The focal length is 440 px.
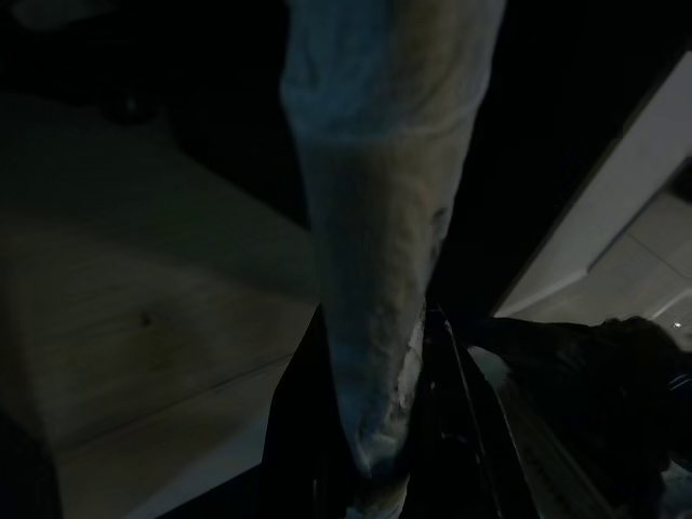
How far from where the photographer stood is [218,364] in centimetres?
83.1

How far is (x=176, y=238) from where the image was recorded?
38.92 inches

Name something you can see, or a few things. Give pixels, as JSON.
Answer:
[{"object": "pale taped handle", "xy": [384, 249]}]

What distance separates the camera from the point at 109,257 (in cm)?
92.7

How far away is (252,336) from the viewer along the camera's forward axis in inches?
34.16

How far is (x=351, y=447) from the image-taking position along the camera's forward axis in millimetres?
67

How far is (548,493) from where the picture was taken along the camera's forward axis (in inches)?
26.86

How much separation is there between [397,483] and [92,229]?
1.06 metres

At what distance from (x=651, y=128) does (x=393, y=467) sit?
2.194 feet

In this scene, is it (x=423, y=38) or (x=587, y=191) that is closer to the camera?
(x=423, y=38)

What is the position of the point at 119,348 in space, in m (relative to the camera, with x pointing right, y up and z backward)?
(-0.433, -0.172, -0.826)

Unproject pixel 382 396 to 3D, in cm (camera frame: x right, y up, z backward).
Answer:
(0.5, -2.0, -6.5)

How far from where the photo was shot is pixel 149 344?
2.741 ft

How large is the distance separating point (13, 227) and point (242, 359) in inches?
22.90

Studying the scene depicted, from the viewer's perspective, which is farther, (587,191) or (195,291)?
(195,291)

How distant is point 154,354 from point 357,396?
2.828 feet

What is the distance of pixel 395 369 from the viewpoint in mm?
63

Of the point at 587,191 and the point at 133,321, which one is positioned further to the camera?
the point at 133,321
